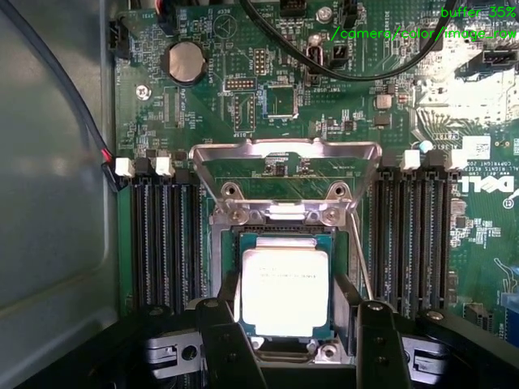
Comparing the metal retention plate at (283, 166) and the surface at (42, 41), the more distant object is the metal retention plate at (283, 166).
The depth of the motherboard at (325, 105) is 16.4 centimeters.
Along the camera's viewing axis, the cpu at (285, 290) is 15.2 centimeters out.
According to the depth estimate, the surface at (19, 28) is 11.4 centimeters from the camera.
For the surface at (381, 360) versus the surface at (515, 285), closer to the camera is the surface at (381, 360).
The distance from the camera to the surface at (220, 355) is 7.7 centimeters.
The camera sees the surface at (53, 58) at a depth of 12.8 centimeters.
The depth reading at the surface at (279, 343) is 16.6 centimeters.
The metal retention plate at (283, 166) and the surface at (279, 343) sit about 9.2 centimeters from each other.
